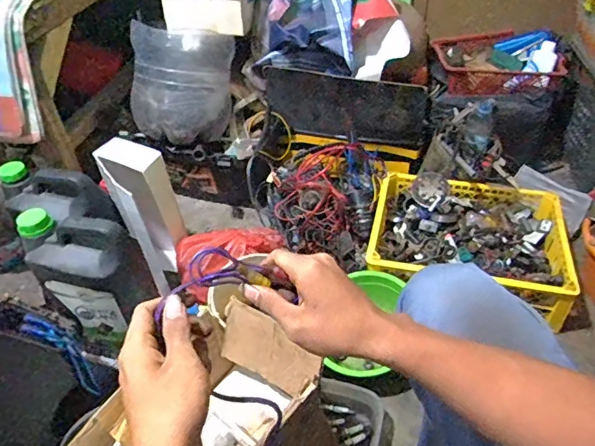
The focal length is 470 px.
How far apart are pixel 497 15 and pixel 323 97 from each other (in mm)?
684

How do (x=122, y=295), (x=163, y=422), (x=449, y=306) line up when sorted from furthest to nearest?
(x=122, y=295)
(x=449, y=306)
(x=163, y=422)

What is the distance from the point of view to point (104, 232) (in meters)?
0.82

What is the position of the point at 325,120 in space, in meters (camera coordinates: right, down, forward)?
(0.079, -0.282, 1.274)

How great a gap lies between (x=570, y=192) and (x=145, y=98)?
3.750ft

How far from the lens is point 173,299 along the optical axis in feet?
1.36

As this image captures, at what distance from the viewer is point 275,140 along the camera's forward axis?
4.300ft

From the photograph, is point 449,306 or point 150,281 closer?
point 449,306

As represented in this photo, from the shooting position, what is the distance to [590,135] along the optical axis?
1.27m

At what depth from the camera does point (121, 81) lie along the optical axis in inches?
47.00

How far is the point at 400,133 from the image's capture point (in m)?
1.26

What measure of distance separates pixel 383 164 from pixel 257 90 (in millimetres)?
404

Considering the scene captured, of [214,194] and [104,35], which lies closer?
[104,35]

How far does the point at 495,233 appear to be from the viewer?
3.592 feet

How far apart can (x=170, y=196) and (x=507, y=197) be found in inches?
31.40

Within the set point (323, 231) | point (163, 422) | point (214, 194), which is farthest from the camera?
point (214, 194)

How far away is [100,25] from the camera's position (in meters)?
1.11

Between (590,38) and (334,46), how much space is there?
0.72 m

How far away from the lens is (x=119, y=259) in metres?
0.87

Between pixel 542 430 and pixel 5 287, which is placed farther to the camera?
pixel 5 287

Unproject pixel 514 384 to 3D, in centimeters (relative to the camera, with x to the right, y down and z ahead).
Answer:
(18.4, 13.5, 39.5)

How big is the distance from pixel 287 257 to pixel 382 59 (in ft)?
2.77

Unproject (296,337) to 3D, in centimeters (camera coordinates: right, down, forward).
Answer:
(0.1, 9.8, 42.0)
